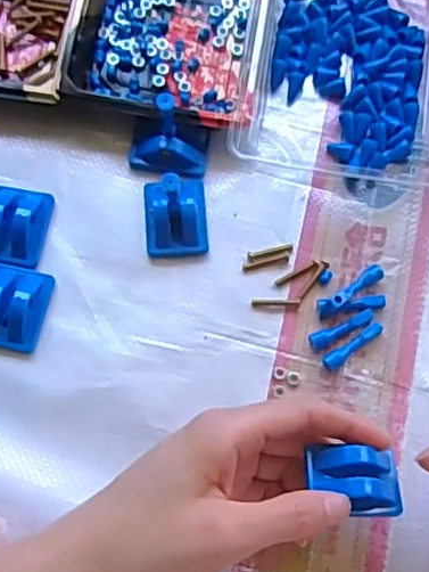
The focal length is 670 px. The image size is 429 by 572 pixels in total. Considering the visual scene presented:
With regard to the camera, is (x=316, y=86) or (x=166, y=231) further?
(x=316, y=86)

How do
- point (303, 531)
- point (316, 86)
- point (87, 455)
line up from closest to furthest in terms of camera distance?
point (303, 531) → point (87, 455) → point (316, 86)

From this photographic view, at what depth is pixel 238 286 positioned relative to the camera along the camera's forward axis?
14.75 inches

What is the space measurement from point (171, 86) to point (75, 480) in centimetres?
23.4

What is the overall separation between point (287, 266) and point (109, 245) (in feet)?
0.330

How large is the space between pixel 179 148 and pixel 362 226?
114mm

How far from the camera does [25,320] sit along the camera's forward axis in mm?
359

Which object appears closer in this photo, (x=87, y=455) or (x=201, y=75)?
(x=87, y=455)

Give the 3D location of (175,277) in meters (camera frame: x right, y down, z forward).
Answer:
(-0.021, -0.004, 0.380)

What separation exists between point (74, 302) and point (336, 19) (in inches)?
9.21

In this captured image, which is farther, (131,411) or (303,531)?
(131,411)

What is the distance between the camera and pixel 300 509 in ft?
0.881

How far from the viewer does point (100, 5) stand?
432mm

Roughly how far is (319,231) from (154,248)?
0.308 feet

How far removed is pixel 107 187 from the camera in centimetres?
40.1

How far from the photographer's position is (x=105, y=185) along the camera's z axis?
40.1 centimetres

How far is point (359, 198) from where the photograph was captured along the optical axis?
1.293 feet

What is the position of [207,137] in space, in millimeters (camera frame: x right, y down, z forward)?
(-3, -85, 404)

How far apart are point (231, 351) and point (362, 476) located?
0.331 ft

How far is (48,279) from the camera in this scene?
378 mm

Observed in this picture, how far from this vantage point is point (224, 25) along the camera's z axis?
17.10 inches

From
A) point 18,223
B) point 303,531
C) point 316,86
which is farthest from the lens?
point 316,86

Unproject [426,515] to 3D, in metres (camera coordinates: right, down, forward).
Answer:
(0.108, 0.117, 0.327)
